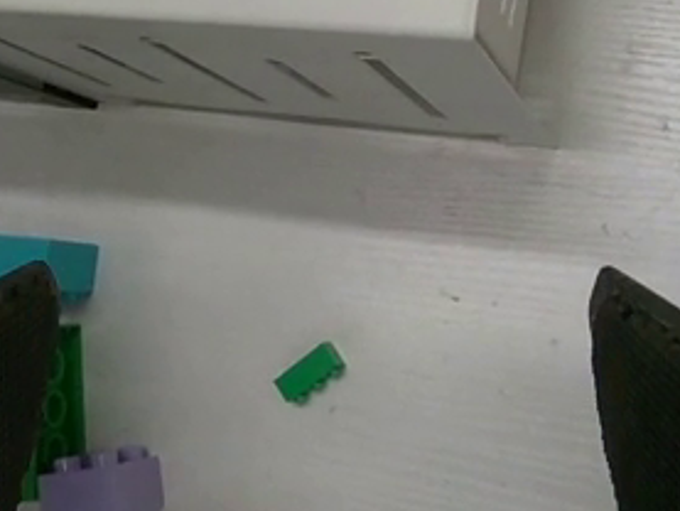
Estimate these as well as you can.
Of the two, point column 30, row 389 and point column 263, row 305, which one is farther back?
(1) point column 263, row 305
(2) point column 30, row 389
1
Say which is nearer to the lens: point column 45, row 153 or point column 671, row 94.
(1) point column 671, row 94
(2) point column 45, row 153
1
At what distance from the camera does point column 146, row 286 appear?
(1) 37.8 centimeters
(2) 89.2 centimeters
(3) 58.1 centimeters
1
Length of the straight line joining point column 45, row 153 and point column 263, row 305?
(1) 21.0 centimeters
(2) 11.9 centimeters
2
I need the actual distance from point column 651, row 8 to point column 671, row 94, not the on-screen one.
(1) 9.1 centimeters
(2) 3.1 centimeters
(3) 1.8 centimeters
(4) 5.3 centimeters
2
